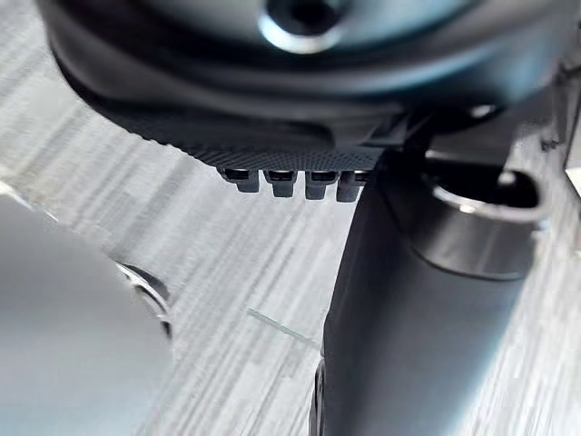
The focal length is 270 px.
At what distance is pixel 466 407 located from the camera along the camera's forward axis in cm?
5.3

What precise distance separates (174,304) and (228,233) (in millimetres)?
189

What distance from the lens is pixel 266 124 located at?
50mm

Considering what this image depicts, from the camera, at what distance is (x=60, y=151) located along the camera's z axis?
1.628ft

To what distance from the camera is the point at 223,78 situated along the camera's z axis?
0.04 m

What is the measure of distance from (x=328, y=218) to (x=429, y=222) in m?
0.73

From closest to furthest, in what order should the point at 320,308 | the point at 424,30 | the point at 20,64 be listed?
the point at 424,30 < the point at 20,64 < the point at 320,308

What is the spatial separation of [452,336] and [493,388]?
4.883 ft

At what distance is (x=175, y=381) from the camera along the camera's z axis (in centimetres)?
57.4

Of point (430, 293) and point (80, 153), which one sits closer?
point (430, 293)

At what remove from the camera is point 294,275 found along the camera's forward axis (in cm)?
71.2

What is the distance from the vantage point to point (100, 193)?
0.52 m

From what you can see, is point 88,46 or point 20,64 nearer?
point 88,46

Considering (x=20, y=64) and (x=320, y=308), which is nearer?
(x=20, y=64)

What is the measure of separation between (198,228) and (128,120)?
585mm

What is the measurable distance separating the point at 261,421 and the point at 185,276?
40.4 cm

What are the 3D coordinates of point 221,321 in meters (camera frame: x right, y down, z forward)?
(-0.184, 0.205, 0.622)

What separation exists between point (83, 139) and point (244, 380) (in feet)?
2.00

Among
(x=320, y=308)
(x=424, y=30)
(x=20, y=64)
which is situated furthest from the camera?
(x=320, y=308)

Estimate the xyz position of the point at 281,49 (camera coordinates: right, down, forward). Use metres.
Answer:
(-0.003, -0.028, 0.041)

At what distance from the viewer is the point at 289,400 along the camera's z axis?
27.41 inches

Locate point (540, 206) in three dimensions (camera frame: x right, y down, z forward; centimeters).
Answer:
(3.5, -0.4, 4.0)

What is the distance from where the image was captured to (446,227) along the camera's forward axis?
40 millimetres
